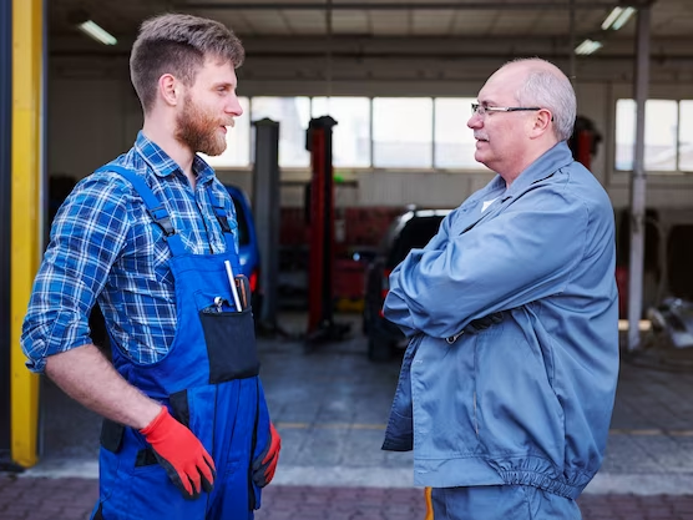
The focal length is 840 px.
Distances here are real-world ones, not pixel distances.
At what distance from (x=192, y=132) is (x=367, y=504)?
10.2 feet

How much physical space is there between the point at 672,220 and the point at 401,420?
692 inches

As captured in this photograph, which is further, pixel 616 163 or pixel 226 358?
pixel 616 163

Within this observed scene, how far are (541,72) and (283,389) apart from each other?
6475 millimetres

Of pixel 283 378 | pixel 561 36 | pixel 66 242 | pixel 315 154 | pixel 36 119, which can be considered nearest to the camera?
pixel 66 242

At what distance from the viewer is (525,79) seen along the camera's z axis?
2.18 meters

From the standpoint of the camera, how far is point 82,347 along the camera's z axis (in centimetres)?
193

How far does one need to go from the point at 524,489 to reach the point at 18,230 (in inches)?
160

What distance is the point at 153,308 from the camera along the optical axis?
6.67 ft

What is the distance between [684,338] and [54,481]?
8338 mm

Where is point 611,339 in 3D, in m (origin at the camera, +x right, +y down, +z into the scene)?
(0.67, 0.20, 2.14)

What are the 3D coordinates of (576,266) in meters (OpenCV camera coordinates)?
(0.56, 0.02, 2.05)

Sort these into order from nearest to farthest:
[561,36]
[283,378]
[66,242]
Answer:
[66,242] → [283,378] → [561,36]

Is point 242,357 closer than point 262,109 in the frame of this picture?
Yes

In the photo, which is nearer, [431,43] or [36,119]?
[36,119]

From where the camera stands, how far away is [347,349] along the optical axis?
11.3 metres

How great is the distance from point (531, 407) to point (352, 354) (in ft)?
28.9

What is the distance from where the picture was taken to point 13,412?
5.25 meters

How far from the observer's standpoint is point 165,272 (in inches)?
80.3

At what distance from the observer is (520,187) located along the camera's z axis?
84.5 inches

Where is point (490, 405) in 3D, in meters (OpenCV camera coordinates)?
(0.35, 0.35, 2.04)

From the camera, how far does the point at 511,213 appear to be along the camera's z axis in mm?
2018

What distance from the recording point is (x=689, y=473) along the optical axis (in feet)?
17.5
